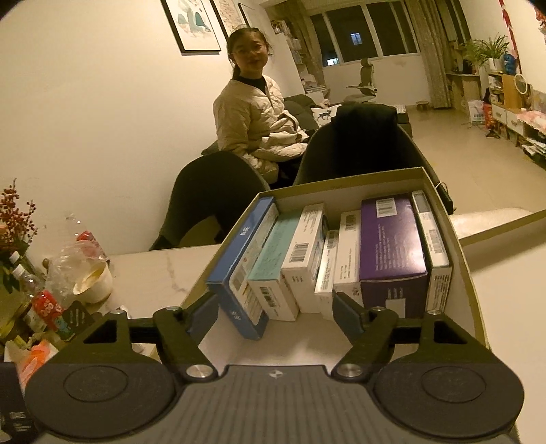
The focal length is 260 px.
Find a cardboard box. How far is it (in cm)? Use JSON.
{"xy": [268, 284], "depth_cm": 27.9}
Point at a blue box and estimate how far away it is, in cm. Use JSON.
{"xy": [228, 281], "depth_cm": 25.8}
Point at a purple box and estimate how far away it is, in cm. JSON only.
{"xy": [393, 276], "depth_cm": 21.2}
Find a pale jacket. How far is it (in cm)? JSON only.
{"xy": [255, 127], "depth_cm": 100.6}
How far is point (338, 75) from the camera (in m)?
3.746
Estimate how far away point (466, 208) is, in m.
1.438
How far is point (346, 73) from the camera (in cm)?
367.5
